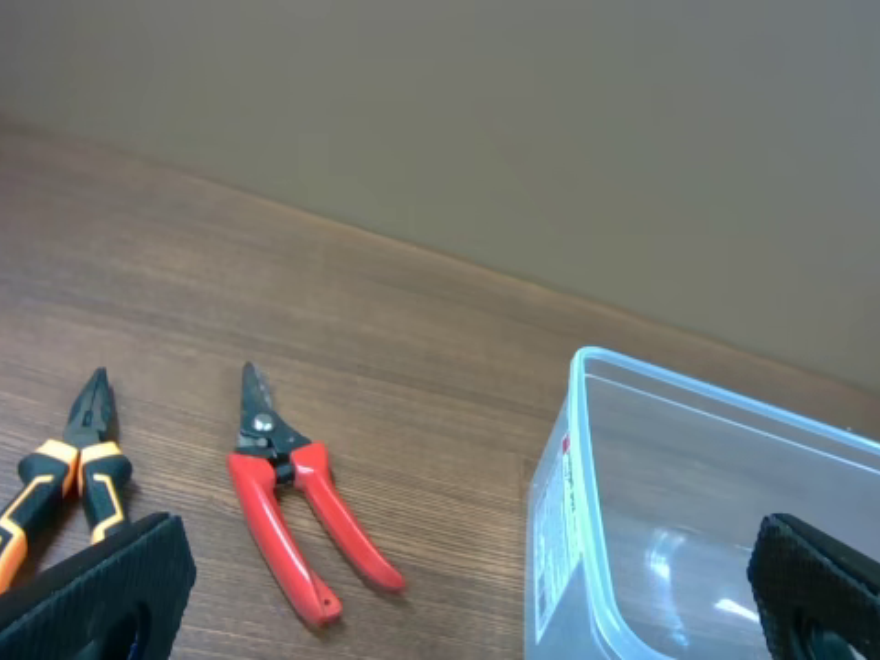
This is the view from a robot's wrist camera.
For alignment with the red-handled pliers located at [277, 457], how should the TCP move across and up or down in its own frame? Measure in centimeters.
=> left 10.3, down 12.2
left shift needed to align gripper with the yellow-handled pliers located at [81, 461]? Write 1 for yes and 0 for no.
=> 1
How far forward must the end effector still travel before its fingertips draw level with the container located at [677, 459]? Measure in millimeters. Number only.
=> 210
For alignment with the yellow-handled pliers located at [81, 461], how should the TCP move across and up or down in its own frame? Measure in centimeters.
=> left 17.4, down 9.3
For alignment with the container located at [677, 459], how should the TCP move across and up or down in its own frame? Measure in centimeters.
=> right 11.8, down 14.9
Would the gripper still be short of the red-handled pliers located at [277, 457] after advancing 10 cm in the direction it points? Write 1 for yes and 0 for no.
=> 1
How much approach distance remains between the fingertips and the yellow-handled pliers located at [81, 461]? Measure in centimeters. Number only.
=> 13.7
